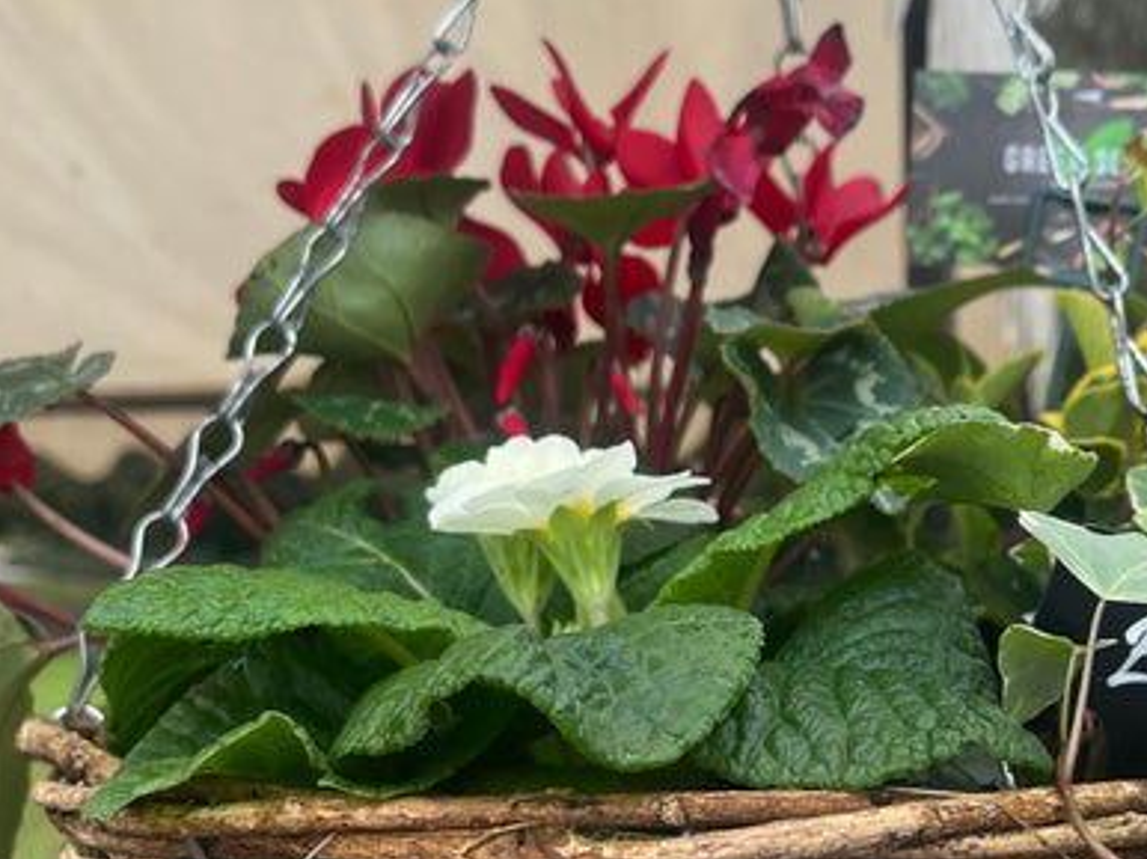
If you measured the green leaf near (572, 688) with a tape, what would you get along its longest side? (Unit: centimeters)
8.6cm
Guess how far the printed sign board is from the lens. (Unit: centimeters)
87.8cm
